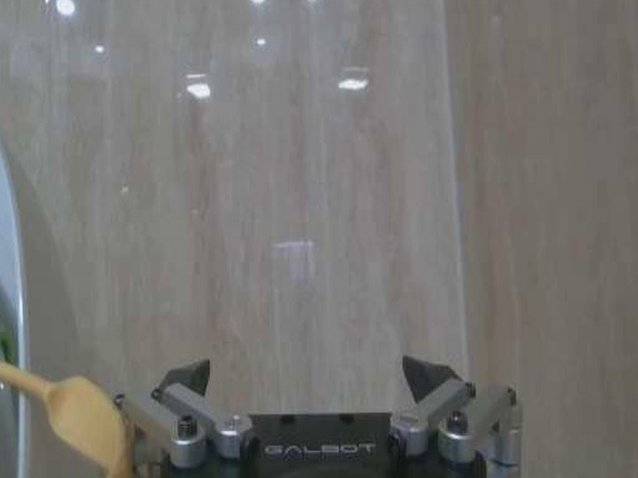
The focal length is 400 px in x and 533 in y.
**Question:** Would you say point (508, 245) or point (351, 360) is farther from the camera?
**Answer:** Point (351, 360)

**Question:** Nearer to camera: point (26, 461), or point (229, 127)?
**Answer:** Point (26, 461)

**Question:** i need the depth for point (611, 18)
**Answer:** 269 millimetres

